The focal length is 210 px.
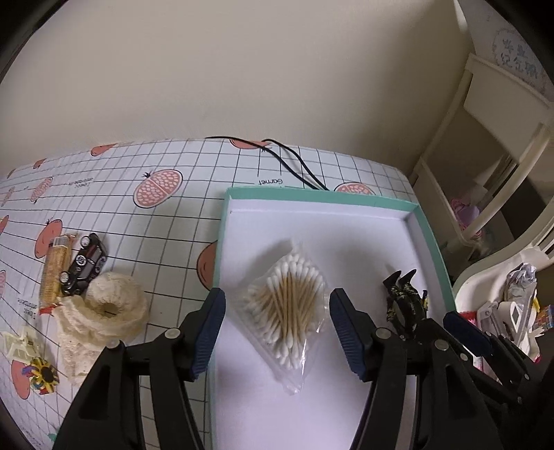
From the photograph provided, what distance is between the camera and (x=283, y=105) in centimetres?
31.7

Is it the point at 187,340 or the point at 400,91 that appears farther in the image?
the point at 400,91

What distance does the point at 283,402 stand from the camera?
0.423 feet

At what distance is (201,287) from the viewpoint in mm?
177

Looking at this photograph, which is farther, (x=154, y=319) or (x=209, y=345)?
(x=154, y=319)

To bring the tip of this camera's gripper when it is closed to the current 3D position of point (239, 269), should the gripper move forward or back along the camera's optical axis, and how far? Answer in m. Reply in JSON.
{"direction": "forward", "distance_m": 0.056}

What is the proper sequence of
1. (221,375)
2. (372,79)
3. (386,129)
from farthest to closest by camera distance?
1. (386,129)
2. (372,79)
3. (221,375)

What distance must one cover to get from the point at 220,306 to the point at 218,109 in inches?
13.91

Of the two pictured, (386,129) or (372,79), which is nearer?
(372,79)

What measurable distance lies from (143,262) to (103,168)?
0.704ft

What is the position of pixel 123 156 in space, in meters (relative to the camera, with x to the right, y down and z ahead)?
(-0.251, -0.134, 0.264)

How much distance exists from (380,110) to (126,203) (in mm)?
428

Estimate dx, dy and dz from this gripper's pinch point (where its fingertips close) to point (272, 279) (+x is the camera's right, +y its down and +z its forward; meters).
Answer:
(-0.003, -0.004, 0.024)

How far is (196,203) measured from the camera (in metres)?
0.23

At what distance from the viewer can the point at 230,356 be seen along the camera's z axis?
147 millimetres

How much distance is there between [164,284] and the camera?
17.3 centimetres

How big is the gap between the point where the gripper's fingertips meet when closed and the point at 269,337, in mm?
35

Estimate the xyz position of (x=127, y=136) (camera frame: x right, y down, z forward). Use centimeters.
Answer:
(-32.8, -22.5, 34.3)

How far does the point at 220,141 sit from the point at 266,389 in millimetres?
318

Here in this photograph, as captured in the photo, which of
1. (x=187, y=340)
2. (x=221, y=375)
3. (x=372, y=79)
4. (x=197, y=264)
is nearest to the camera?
(x=187, y=340)

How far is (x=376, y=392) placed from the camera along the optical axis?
0.153ft

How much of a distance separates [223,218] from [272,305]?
0.09 meters

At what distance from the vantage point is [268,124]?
1.144 feet

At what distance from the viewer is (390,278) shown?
0.18m

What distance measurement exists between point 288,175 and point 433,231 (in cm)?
29.2

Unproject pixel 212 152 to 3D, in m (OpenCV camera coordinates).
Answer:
(-0.092, -0.123, 0.279)

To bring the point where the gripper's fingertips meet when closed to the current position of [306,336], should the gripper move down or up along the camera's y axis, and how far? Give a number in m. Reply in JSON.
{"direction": "down", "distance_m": 0.035}
